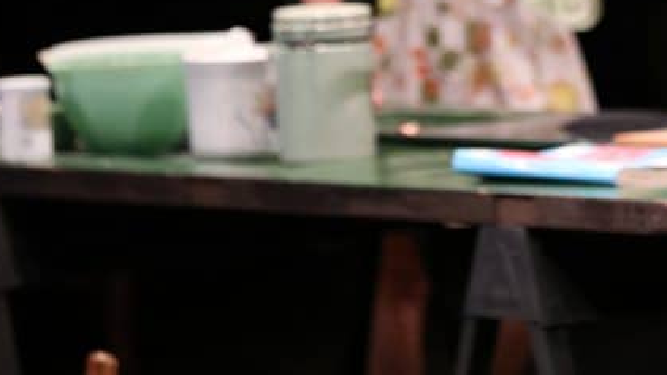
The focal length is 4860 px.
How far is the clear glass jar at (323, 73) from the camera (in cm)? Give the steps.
Opposite edges: (322, 3), (328, 162)
True span ≈ 20.1 cm
Span in pixels = √((328 − 322)² + (162 − 3)²) = 159 px
Depth = focal length × true span / span in pixels = 4860 × 20.1 / 159 = 614.4 cm
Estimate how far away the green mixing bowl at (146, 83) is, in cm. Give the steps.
Opposite edges: (39, 55), (254, 42)
True span ≈ 28.2 cm
Span in pixels = √((254 − 39)² + (55 − 42)²) = 215 px
Depth = focal length × true span / span in pixels = 4860 × 28.2 / 215 = 637.5 cm
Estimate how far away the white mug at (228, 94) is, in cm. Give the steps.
Opposite edges: (229, 44), (228, 159)
True span ≈ 14.8 cm
Span in pixels = √((229 − 228)² + (159 − 44)²) = 115 px
Depth = focal length × true span / span in pixels = 4860 × 14.8 / 115 = 625.5 cm
